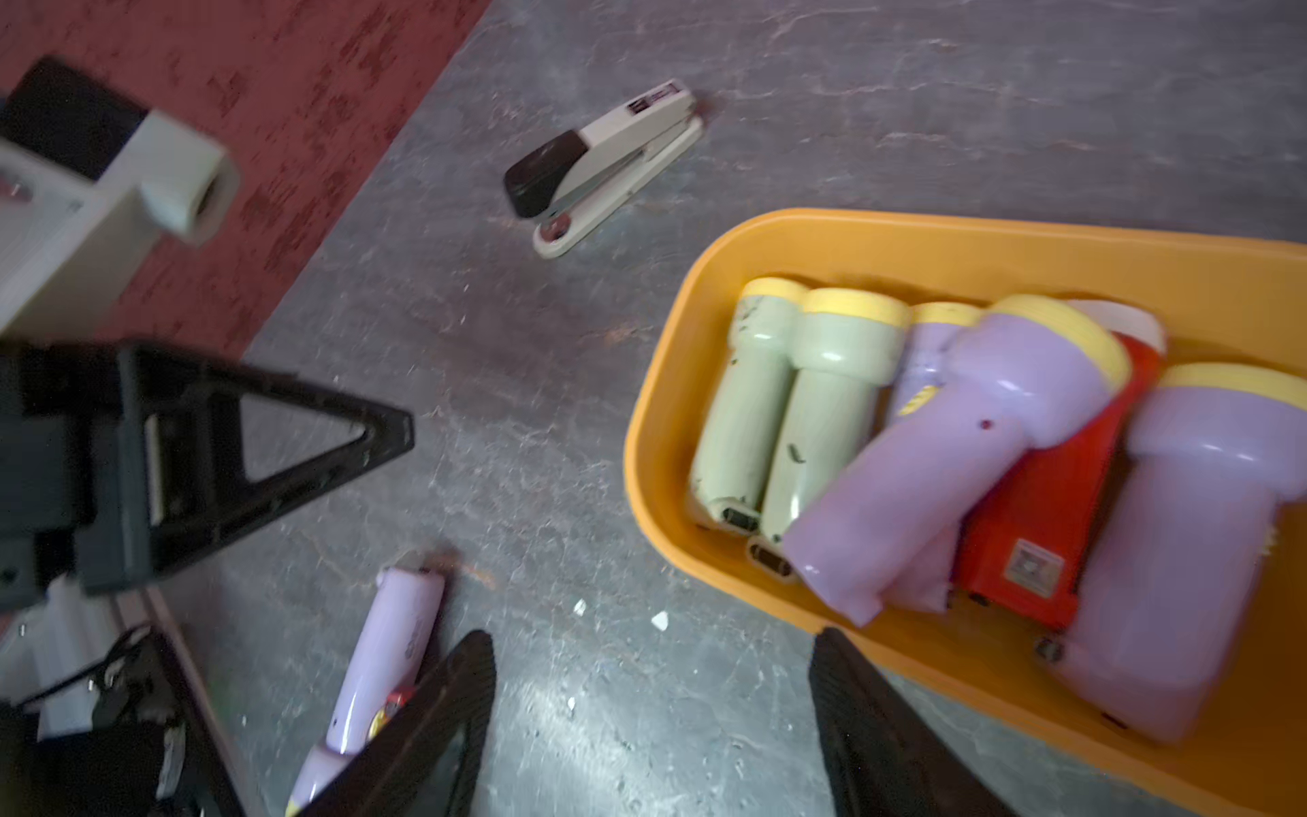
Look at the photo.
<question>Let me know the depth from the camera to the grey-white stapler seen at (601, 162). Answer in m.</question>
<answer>roughly 0.326 m</answer>
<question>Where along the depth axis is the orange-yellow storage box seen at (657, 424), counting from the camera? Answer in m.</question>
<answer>roughly 0.220 m</answer>
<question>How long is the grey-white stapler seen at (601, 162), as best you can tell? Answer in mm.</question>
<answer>roughly 148 mm</answer>
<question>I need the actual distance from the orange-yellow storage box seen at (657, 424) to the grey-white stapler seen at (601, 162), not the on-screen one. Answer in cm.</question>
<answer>roughly 20.2 cm</answer>
